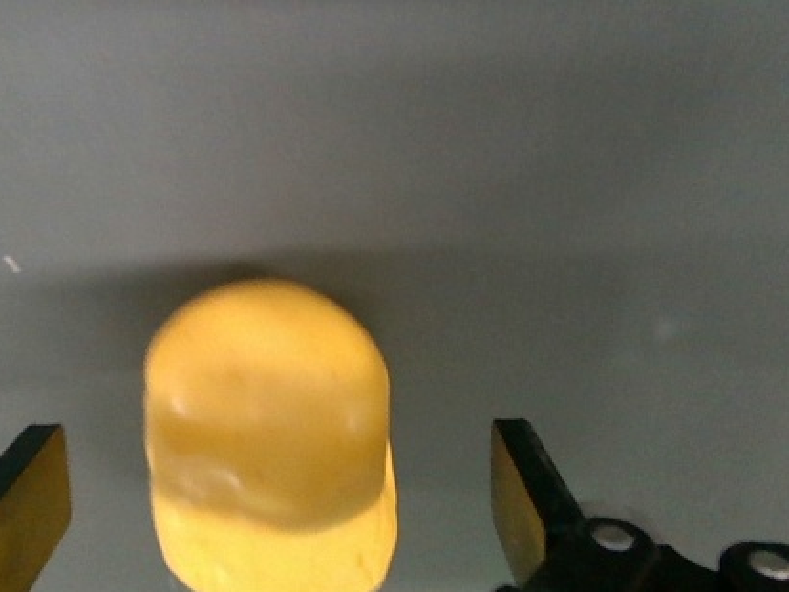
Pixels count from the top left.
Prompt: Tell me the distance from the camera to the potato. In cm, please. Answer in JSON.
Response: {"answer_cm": 15.2}

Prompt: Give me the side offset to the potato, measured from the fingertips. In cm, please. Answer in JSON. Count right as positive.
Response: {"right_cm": -0.2}

